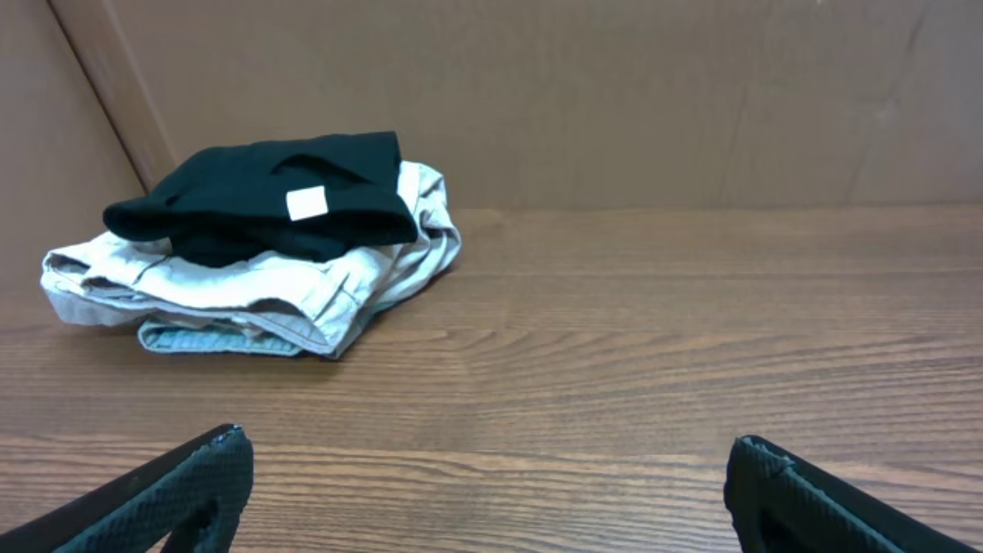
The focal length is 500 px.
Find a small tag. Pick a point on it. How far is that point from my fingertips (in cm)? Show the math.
Where the fingertips would meet: at (489, 454), depth: about 9.5 cm
Small tag: at (304, 200), depth: about 35.8 cm
Forward = object depth - fingertip depth = 35.8 - 9.5 = 26.3 cm
Right of the fingertips: about -13.5 cm
Down from the fingertips: about -8.9 cm
Distance = sqrt(forward^2 + right^2 + down^2) = sqrt(26.3^2 + (-13.5)^2 + (-8.9)^2) = 30.9 cm
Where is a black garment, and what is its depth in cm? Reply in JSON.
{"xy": [212, 208], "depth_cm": 33.4}
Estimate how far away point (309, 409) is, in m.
0.337
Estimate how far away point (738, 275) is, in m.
0.458
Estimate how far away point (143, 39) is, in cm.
53.2
